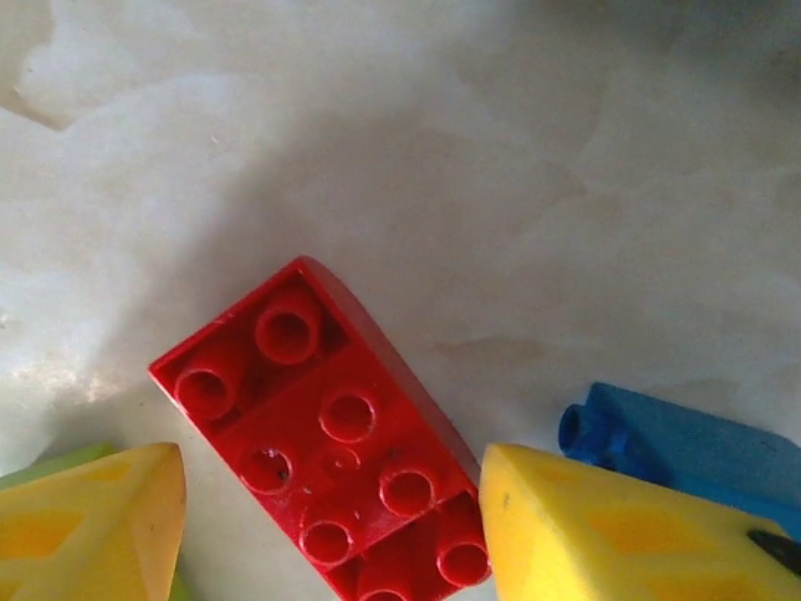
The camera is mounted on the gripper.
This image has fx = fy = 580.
vertical distance from gripper axis to the red studded plastic brick located at 330,447 (gripper frame)?
=> 3 millimetres up.
In which direction and by how much should the end effector translate sideways to align with the blue plastic brick located at 683,447?
=> Estimate: 57 millimetres to the right.
How far away does the red studded plastic brick located at 330,447 sit from the point where this was shot?
=> 94 millimetres, roughly.
In the gripper frame, how far must I translate up or down so I'm aligned with the blue plastic brick located at 683,447?
=> About 3 millimetres up.
